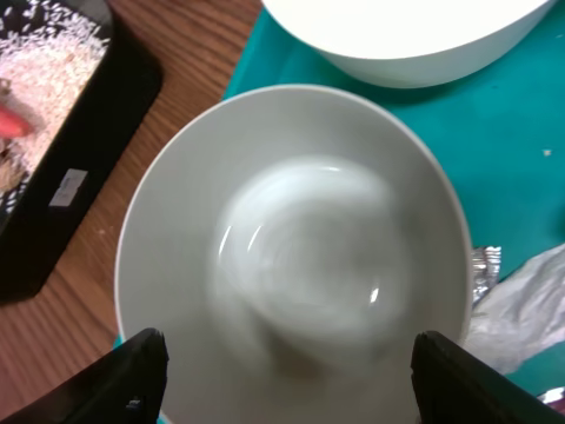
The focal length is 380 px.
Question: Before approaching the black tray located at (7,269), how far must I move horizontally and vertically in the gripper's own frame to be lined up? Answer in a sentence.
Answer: The in-plane displacement from the gripper axis to the black tray located at (7,269) amounts to 14.5 cm to the left and 3.7 cm down.

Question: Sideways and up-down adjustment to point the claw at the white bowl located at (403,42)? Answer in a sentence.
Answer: Relative to where the gripper currently aims, the white bowl located at (403,42) lies 3.5 cm to the right and 6.9 cm up.

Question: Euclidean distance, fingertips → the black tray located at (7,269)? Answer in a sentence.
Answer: The separation between the fingertips and the black tray located at (7,269) measures 17.5 cm.

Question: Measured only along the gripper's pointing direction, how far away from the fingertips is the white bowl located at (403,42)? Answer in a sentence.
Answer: Counting only the direction the gripper points, the white bowl located at (403,42) is ahead of the jaw tips by 5.6 cm.

